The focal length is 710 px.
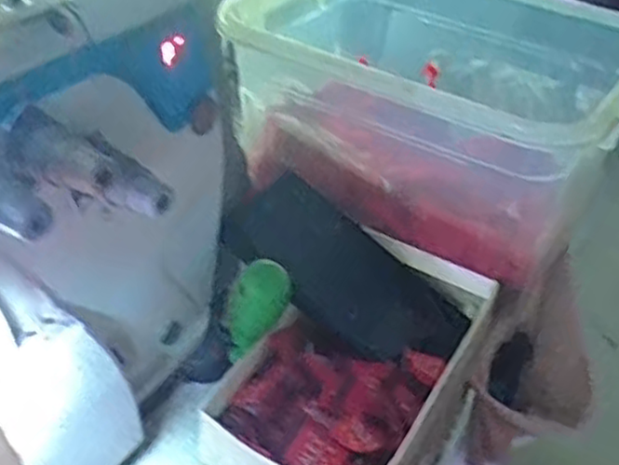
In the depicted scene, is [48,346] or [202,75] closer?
[48,346]

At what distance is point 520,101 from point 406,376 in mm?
264

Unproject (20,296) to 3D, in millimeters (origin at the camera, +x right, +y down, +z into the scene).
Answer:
(-125, 28, 312)

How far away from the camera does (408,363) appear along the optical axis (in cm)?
41.1

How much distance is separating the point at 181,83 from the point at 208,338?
0.179m

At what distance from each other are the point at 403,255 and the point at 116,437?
21.3cm

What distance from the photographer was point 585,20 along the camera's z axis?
48.1cm

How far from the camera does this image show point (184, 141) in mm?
366

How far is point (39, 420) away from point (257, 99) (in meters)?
0.260

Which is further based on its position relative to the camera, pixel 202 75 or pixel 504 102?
pixel 504 102

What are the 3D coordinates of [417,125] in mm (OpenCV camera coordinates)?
(62, -62, 407)

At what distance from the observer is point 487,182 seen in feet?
1.357

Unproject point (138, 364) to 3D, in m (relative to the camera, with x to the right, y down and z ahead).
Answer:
(-0.099, 0.076, 0.413)

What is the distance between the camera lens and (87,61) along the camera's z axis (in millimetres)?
307

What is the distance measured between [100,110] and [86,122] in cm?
1.1

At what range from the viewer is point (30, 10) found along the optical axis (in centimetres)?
28.6

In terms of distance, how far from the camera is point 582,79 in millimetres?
505

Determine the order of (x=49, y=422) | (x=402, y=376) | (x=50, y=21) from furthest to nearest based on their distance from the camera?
(x=402, y=376) > (x=49, y=422) > (x=50, y=21)

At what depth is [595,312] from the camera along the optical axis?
134.1 cm

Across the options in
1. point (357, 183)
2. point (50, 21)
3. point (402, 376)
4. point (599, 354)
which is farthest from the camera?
point (599, 354)

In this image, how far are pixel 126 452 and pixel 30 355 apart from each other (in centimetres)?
9.8

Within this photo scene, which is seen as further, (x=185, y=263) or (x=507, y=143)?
(x=185, y=263)

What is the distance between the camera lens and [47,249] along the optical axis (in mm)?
316
